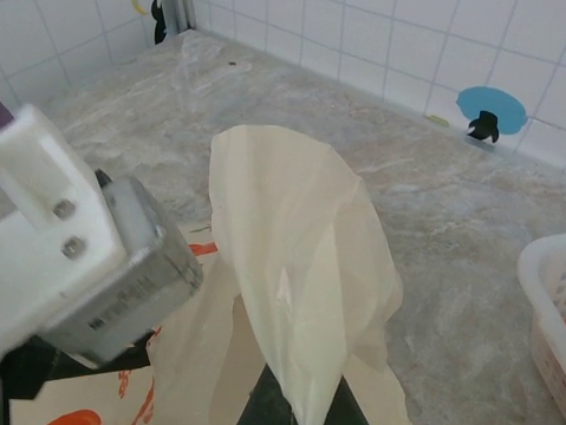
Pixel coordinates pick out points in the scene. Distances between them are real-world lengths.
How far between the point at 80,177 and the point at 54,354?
0.06m

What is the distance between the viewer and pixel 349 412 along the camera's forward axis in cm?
6.4

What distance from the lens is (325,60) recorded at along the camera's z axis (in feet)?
2.32

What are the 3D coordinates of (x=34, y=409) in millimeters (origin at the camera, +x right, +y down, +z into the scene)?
(-177, 140, 336)

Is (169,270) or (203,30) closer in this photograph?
(169,270)

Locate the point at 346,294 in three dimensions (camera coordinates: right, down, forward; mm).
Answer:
(13, 16, 93)

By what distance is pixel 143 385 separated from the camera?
1.147 ft

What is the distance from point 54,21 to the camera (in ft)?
2.24

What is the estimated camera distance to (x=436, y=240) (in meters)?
0.47

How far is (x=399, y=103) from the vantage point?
665mm

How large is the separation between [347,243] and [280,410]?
44mm

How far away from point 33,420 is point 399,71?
1.869 ft

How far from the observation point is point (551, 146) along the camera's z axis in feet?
1.83

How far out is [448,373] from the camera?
37.8 cm

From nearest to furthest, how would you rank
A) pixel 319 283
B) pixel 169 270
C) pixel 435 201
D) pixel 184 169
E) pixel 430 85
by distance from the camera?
1. pixel 319 283
2. pixel 169 270
3. pixel 435 201
4. pixel 184 169
5. pixel 430 85

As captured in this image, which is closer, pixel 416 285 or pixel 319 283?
pixel 319 283

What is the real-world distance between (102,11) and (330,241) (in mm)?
778

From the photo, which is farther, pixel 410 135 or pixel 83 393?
pixel 410 135

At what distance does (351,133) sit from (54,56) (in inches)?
18.87

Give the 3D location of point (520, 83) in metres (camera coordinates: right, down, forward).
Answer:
(0.284, -0.154, 0.537)

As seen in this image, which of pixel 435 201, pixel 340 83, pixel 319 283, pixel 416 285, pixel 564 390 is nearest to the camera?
pixel 319 283

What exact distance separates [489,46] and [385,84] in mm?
161

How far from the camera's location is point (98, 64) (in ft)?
2.54
